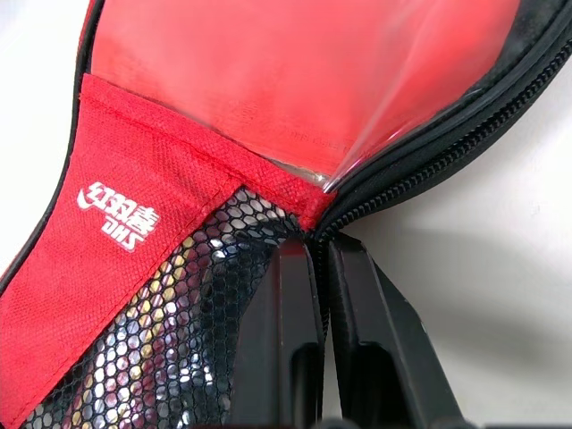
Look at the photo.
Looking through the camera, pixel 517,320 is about 9 centimeters away.
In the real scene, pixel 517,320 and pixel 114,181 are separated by 13 centimeters, point to point.
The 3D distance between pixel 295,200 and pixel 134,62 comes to 8 centimeters.
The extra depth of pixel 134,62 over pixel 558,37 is 5 centimeters.
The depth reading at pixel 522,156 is 10 centimeters.
